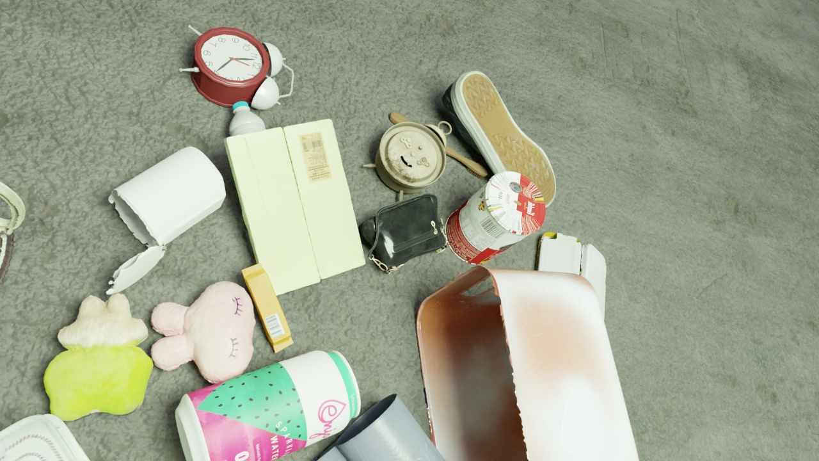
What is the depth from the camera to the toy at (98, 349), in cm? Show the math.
Opposite edges: (89, 295), (89, 414)
True size across the view ≈ 11.4 cm
Apparent size = 414 - 295 = 119 px
Focal length ≈ 590 px
Distance = focal length * true size / apparent size = 590 * 11.4 / 119 = 56.5 cm
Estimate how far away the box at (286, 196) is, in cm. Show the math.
Opposite edges: (277, 127), (316, 282)
True size across the view ≈ 18.7 cm
Apparent size = sqrt((316 - 277)^2 + (282 - 127)^2) = 160 px
Distance = focal length * true size / apparent size = 590 * 18.7 / 160 = 69.0 cm
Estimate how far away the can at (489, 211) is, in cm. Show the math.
Opposite edges: (456, 255), (535, 184)
True size across the view ≈ 14.1 cm
Apparent size = sqrt((535 - 456)^2 + (255 - 184)^2) = 106 px
Distance = focal length * true size / apparent size = 590 * 14.1 / 106 = 78.5 cm
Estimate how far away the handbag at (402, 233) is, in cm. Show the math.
Opposite edges: (363, 243), (438, 214)
True size across the view ≈ 10.3 cm
Apparent size = sqrt((438 - 363)^2 + (243 - 214)^2) = 80 px
Distance = focal length * true size / apparent size = 590 * 10.3 / 80 = 76.0 cm
